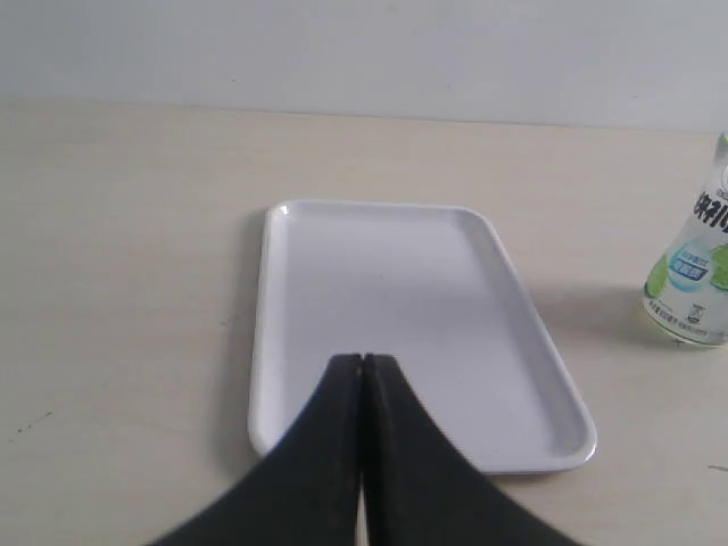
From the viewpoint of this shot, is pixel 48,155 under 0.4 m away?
Nope
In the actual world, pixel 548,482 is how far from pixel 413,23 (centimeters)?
Approximately 50.0 cm
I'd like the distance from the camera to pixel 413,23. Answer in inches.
Approximately 24.7 in
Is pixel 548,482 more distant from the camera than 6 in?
Yep
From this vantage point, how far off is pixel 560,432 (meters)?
Approximately 0.324 m
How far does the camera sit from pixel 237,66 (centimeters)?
Approximately 62.6 cm
